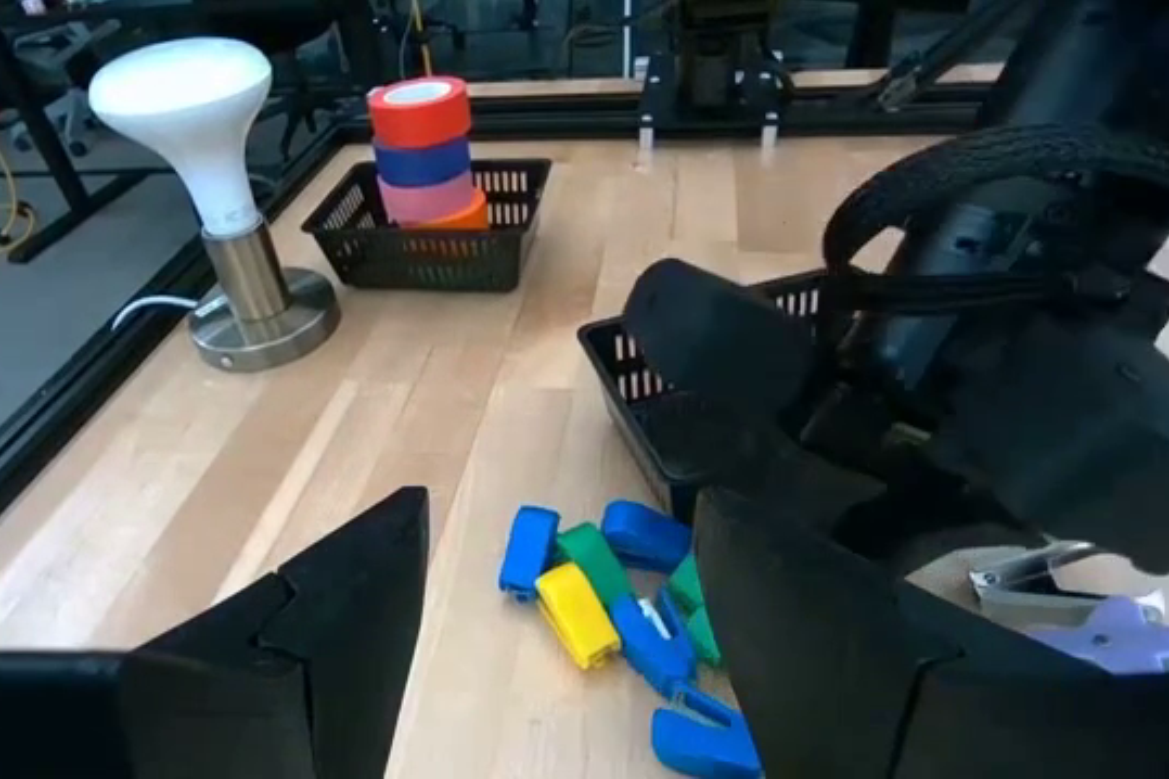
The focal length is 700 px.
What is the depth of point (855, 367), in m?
0.200
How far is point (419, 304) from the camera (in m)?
0.493
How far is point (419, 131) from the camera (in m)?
0.434
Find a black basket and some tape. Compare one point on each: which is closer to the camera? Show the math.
Black basket: pixel (384, 257), depth ≈ 48.4 cm
Tape: pixel (417, 107), depth ≈ 42.7 cm
Depths: 42.7 < 48.4
Closer: tape
